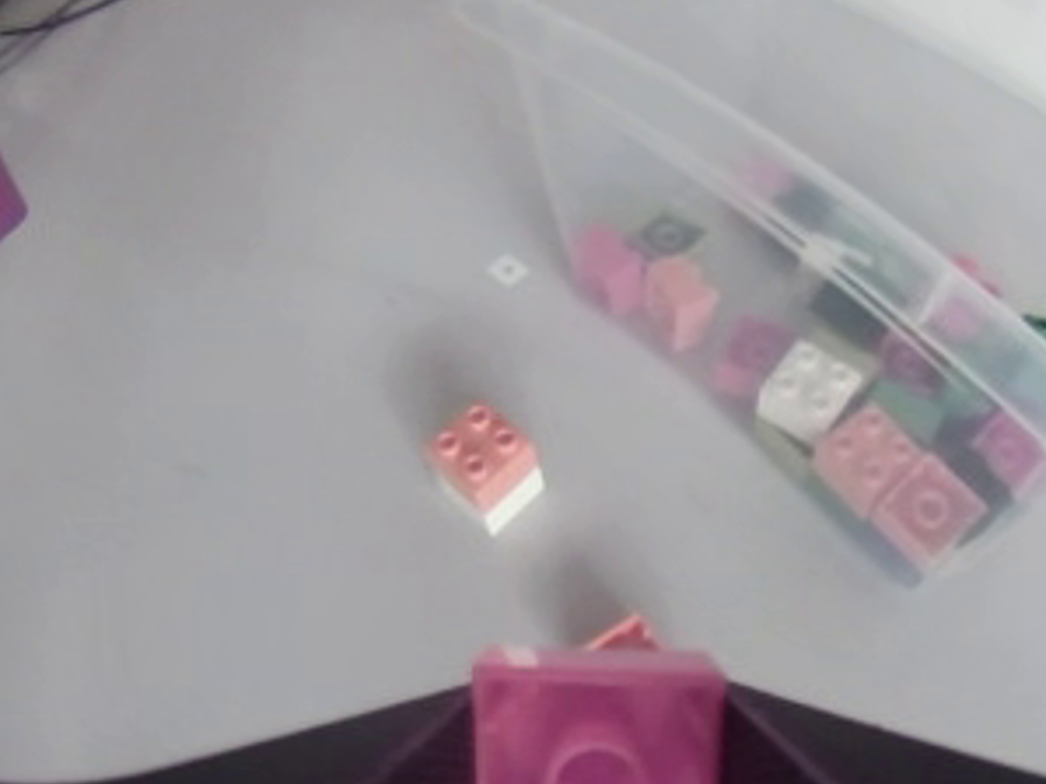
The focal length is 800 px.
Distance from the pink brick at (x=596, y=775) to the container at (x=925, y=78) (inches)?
13.1 inches
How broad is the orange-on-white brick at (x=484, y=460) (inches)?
1.8 inches
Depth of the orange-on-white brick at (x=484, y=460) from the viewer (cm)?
30.6 centimetres
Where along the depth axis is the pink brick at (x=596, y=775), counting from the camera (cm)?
9.6 centimetres
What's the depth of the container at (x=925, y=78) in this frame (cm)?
30.1 centimetres
